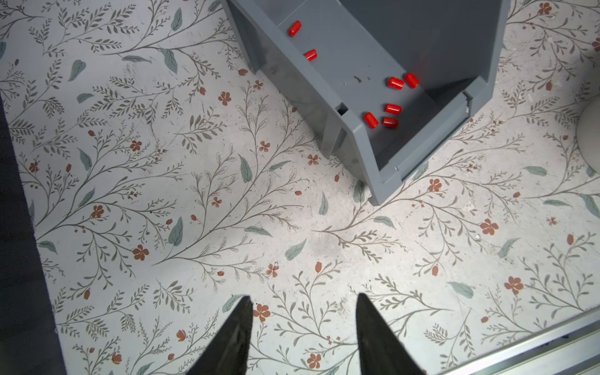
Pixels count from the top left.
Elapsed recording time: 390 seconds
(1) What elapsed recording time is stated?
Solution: The stated elapsed recording time is 390 seconds.
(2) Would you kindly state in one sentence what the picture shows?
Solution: The picture shows a gripper's two dark fingers over a floral-patterned surface, with a grey bin containing small red cylindrical pieces near the top.
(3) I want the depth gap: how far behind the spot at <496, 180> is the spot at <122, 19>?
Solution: 4.2cm
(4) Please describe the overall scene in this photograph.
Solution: A grey plastic bin holding several small red cylindrical pieces rests on a white surface patterned with leaves, vines and reddish flowers. Two dark gripper fingers extend into view from the bottom edge. A dark strip runs along the left side, a pale metallic-looking rail crosses the lower right corner, and part of a pale rounded object is visible at the right edge.
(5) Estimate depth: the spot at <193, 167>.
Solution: 26.6cm
